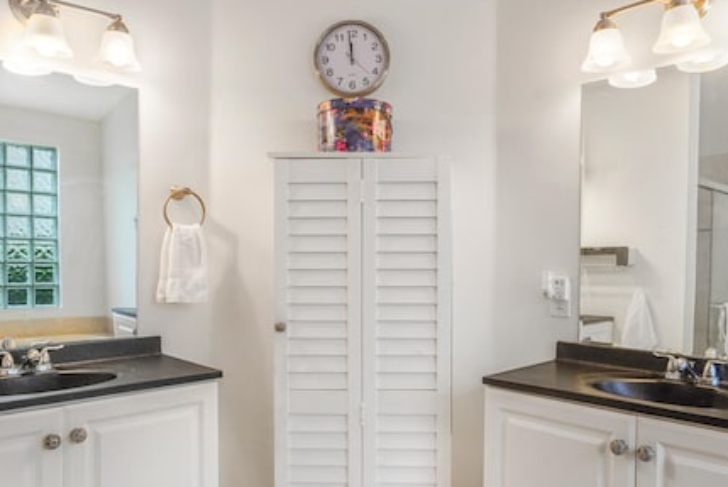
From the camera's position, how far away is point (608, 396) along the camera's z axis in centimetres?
149

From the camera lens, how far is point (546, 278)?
2134mm

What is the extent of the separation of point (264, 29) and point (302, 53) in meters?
0.19

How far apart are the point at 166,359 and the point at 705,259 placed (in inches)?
77.3

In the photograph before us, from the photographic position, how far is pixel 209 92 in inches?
90.1

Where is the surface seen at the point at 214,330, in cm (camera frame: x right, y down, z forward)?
(-64, 37, 226)

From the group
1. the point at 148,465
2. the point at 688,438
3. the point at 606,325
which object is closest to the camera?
the point at 688,438

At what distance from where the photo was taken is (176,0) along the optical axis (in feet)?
7.38

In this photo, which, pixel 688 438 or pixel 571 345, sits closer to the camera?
pixel 688 438

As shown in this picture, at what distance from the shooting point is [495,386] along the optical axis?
67.3 inches

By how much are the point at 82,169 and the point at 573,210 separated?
6.27 feet

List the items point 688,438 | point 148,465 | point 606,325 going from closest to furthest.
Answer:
point 688,438 < point 148,465 < point 606,325

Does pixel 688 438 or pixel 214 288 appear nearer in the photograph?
pixel 688 438

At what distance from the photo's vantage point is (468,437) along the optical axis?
2241mm

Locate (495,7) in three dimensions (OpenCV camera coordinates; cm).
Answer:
(55, -99, 225)

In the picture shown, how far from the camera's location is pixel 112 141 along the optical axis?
83.1 inches

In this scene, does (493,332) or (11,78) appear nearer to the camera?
(11,78)

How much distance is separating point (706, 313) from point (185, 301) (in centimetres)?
190

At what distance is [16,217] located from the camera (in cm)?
192

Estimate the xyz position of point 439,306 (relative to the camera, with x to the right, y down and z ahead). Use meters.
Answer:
(0.27, 0.23, 1.89)

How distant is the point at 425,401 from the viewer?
6.19 ft

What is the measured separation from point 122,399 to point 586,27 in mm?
2121

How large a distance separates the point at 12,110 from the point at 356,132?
121 centimetres
